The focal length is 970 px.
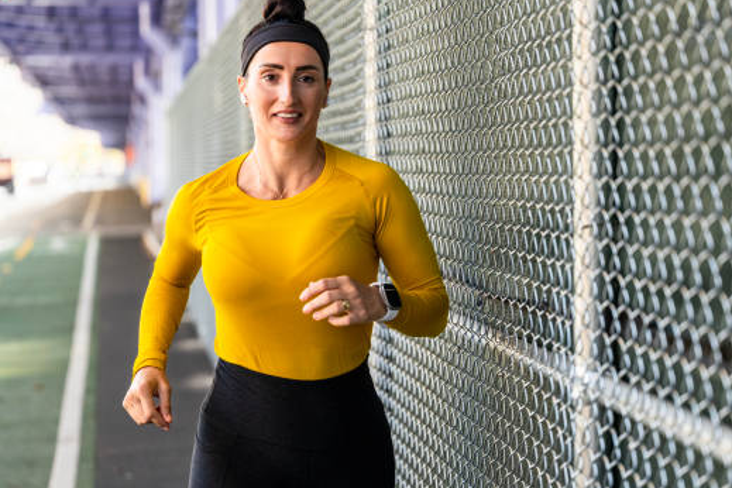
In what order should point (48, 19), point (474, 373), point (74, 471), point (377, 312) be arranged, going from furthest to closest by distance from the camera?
point (48, 19) → point (74, 471) → point (474, 373) → point (377, 312)

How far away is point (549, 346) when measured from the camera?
2318mm

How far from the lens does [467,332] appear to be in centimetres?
288

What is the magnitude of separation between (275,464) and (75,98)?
7246 centimetres

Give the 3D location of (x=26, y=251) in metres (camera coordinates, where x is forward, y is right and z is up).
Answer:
(21.05, -7.34, -0.17)

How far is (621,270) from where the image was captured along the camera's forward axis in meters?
2.02

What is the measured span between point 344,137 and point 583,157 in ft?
7.44

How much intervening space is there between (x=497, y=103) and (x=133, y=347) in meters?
8.08

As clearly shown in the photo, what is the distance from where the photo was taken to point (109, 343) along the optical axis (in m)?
10.3

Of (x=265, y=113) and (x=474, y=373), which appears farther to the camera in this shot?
(x=474, y=373)

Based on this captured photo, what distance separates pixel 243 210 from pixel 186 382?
241 inches

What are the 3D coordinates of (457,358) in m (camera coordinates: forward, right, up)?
(2.97, 0.28, -0.35)

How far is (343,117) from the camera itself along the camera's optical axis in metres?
4.15

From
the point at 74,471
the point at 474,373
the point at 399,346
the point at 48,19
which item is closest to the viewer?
the point at 474,373

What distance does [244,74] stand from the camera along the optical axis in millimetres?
2525

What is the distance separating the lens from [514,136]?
97.0 inches

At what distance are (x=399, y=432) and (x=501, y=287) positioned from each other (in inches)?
45.4

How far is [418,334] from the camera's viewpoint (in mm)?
2384

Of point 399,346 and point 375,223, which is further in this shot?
point 399,346

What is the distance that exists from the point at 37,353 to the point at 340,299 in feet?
27.9

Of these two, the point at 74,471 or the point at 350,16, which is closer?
the point at 350,16

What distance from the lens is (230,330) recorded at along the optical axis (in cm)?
248

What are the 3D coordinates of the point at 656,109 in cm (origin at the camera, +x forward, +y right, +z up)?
(177, 54, 25)
